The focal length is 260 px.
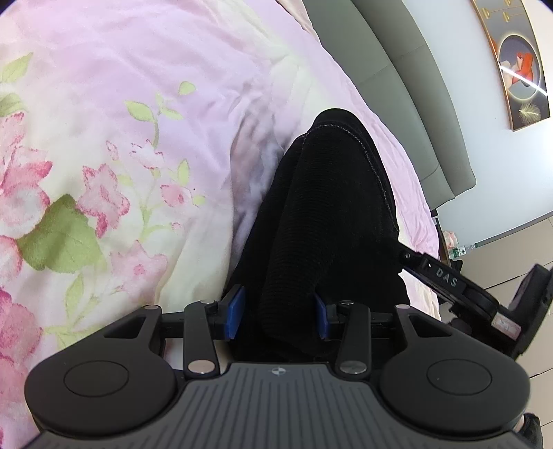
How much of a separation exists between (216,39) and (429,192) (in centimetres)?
147.5

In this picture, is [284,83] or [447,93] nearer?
[284,83]

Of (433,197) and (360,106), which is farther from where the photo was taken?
(433,197)

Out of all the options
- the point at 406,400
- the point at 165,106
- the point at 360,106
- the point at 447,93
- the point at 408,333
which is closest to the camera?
the point at 406,400

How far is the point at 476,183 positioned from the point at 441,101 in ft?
2.540

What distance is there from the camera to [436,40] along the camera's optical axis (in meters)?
0.861

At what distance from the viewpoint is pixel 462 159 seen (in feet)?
3.986

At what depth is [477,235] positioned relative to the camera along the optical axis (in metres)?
1.749

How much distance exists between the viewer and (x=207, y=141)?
19.4 cm

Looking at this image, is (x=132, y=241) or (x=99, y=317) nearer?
(x=99, y=317)

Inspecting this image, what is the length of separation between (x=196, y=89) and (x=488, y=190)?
2.056 m

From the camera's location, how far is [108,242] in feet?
0.352

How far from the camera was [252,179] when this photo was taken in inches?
9.36

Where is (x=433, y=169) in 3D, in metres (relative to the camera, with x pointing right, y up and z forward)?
(0.879, 0.324, 1.246)

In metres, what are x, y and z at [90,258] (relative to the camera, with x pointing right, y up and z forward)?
(-0.087, -0.015, 0.095)

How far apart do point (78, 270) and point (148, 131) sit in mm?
106

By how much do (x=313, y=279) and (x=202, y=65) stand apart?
0.228m

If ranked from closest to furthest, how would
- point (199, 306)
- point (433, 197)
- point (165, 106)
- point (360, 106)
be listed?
1. point (199, 306)
2. point (165, 106)
3. point (360, 106)
4. point (433, 197)

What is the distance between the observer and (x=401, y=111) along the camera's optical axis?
105.3cm

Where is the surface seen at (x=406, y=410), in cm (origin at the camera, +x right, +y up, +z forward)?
(2.8, -4.0, 4.0)

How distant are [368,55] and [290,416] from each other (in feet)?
4.009

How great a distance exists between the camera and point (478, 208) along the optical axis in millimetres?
1555

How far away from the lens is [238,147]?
231 mm
